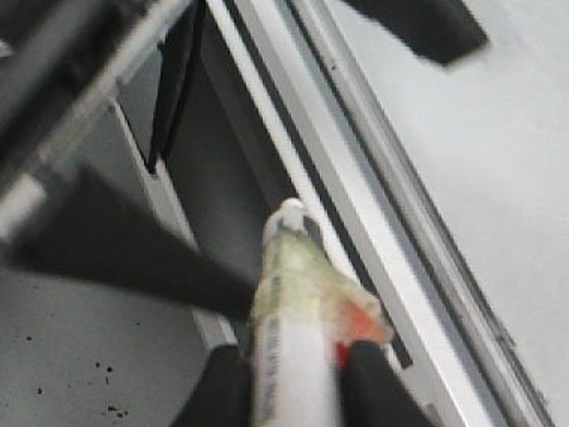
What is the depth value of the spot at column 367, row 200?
It's 14 in away.
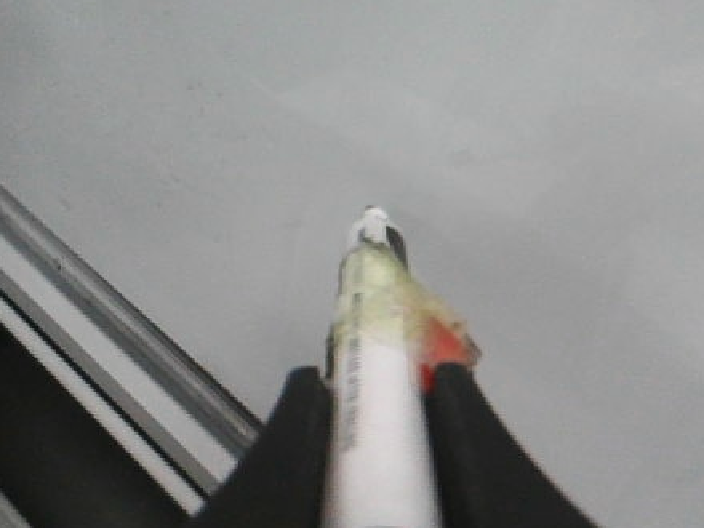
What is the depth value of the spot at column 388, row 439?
It's 4 in away.
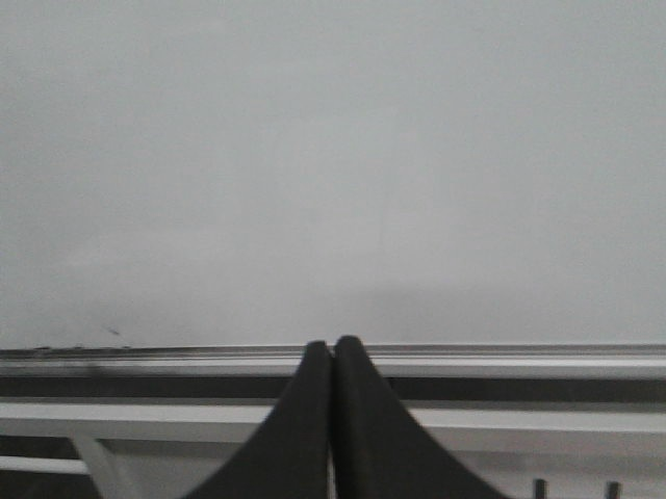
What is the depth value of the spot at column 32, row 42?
It's 9 in away.
